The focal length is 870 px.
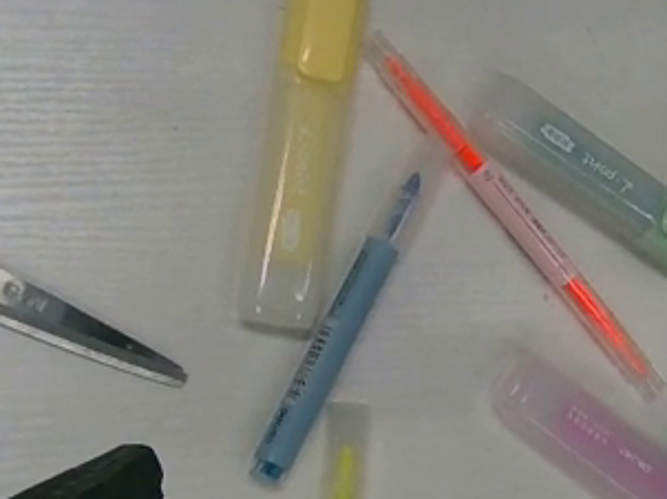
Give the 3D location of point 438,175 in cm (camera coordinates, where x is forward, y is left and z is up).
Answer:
(28.5, -3.5, 2.4)

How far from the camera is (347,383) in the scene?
0.868 feet

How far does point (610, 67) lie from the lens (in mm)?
309

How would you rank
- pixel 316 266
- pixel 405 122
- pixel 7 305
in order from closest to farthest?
pixel 7 305
pixel 316 266
pixel 405 122

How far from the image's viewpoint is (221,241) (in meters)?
0.263

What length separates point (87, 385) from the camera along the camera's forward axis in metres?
0.247

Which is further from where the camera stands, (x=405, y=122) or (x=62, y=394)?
(x=405, y=122)

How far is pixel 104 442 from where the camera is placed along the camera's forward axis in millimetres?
245

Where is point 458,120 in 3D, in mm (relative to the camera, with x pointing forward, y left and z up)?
(289, -42, 42)

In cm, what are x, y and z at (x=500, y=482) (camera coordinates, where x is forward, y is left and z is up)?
(27.0, -5.4, -7.6)

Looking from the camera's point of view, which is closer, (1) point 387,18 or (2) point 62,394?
(2) point 62,394

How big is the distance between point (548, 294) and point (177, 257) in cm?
12.1

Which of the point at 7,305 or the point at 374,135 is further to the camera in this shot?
the point at 374,135

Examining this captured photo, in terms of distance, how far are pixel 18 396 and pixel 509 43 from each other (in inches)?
7.52

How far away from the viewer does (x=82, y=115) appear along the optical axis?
0.261 metres

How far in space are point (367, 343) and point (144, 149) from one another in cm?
8.6

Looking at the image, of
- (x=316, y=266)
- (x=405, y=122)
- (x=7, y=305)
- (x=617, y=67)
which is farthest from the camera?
(x=617, y=67)

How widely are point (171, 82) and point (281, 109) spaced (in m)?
0.033

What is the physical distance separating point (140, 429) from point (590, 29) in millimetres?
204

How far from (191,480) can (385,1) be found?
16.3cm

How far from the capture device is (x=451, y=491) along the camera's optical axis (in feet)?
0.872

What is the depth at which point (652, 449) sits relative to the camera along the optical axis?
11.01 inches

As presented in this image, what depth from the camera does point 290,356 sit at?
262 mm
